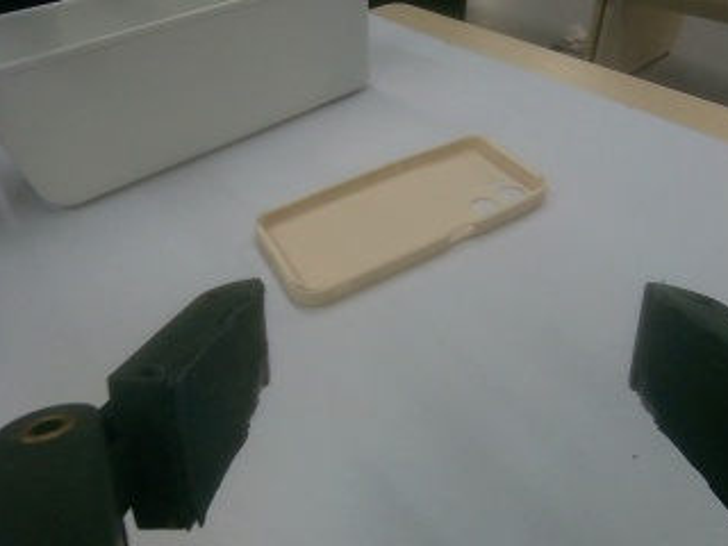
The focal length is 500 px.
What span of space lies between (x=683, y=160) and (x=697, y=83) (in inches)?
76.05

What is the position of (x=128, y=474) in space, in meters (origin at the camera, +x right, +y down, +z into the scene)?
(-0.030, 0.026, 0.066)

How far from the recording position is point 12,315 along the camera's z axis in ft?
0.916

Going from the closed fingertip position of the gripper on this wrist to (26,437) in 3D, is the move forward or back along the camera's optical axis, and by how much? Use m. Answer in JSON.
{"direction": "back", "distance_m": 0.050}

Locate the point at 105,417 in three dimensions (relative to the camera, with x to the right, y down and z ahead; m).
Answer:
(-0.033, 0.019, 0.067)

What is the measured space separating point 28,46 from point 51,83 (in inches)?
4.03

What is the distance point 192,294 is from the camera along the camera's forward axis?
276 mm

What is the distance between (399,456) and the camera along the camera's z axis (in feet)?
0.648

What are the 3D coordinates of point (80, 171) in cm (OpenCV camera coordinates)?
(-17.9, -6.4, 32.8)

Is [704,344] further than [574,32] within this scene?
No

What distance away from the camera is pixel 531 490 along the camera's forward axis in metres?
0.181

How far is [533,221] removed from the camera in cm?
28.6

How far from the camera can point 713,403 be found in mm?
73

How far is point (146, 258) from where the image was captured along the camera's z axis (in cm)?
30.1

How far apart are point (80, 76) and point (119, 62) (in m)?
0.023

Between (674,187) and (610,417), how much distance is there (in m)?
0.176

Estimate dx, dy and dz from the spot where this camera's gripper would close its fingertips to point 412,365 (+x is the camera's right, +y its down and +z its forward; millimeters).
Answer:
(5, 36, 116)

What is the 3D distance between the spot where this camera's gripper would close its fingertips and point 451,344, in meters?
0.126

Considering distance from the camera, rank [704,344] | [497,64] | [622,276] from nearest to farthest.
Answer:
[704,344] → [622,276] → [497,64]

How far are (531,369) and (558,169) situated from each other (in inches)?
6.37

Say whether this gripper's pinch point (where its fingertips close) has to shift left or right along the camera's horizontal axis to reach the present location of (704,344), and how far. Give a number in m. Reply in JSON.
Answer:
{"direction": "right", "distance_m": 0.037}

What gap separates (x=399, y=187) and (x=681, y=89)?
1.965 meters

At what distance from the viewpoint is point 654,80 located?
183.0cm

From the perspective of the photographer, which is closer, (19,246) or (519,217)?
(519,217)

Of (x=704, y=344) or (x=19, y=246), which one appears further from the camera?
(x=19, y=246)

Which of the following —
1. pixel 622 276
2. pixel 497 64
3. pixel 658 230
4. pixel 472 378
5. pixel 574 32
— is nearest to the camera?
pixel 472 378

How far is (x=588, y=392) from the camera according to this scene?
205 mm
